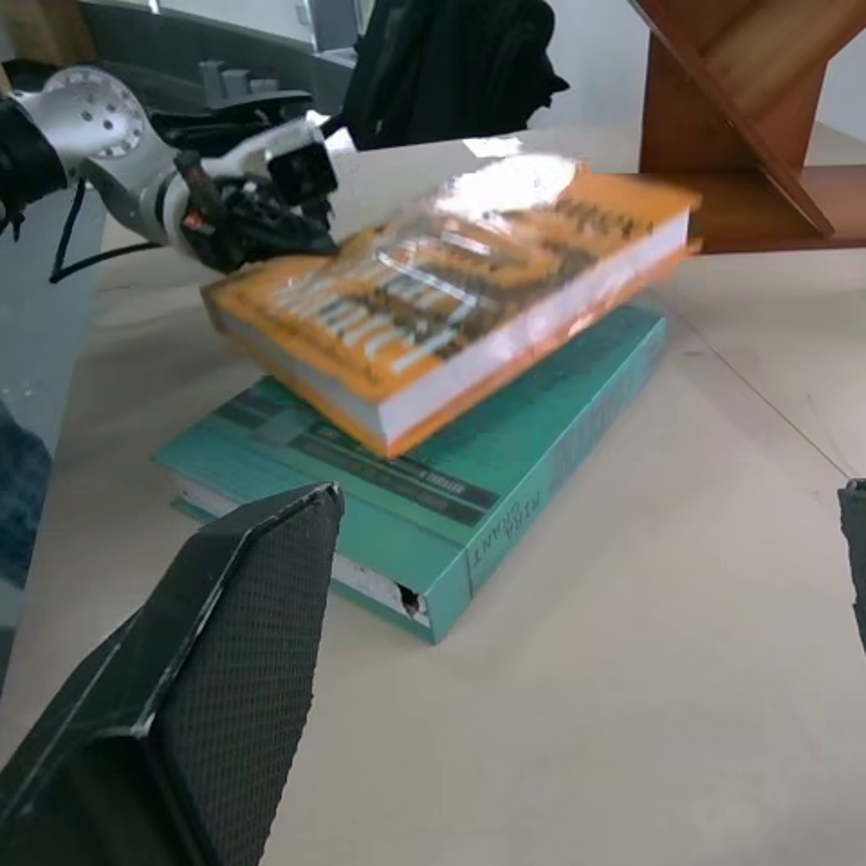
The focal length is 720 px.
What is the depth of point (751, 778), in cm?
24.4
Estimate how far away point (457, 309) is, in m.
0.34
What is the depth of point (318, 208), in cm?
48.1
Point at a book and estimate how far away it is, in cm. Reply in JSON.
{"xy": [448, 298], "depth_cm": 35.1}
